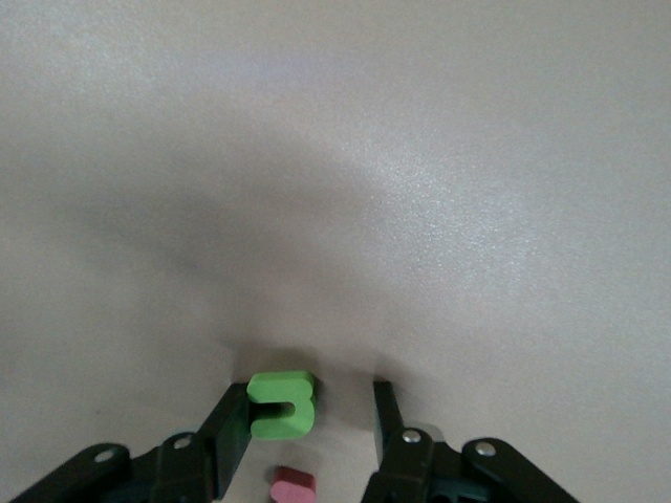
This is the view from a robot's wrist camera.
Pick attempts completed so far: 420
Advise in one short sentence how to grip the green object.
Close the fingers gently on its opposite sides so it doesn't slip or twist.
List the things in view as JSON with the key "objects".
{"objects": ["green letter- or number-shaped piece", "pink piece", "black gripper fingers", "plain light surface"]}
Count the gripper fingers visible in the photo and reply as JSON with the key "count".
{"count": 2}
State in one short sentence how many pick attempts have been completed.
So far, 420 pick attempts have been completed.
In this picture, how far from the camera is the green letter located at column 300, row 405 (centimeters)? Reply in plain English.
Seen from the camera, the green letter located at column 300, row 405 lies at a depth of 14.5cm.
